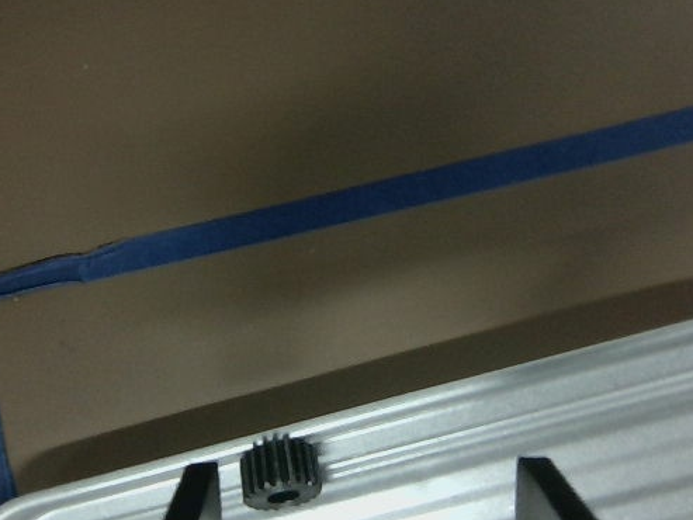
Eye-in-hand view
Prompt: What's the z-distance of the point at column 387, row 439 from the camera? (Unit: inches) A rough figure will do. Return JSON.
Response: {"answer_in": 7}

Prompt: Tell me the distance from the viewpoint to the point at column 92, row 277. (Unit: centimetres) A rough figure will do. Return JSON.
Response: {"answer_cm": 19}

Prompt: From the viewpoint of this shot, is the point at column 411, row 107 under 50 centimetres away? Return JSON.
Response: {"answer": true}

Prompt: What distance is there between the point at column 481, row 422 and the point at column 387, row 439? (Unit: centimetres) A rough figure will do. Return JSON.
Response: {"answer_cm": 3}

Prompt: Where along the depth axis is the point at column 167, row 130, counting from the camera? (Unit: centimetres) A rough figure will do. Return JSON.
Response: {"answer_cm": 20}

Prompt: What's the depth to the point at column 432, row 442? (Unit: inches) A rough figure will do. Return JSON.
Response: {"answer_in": 7}

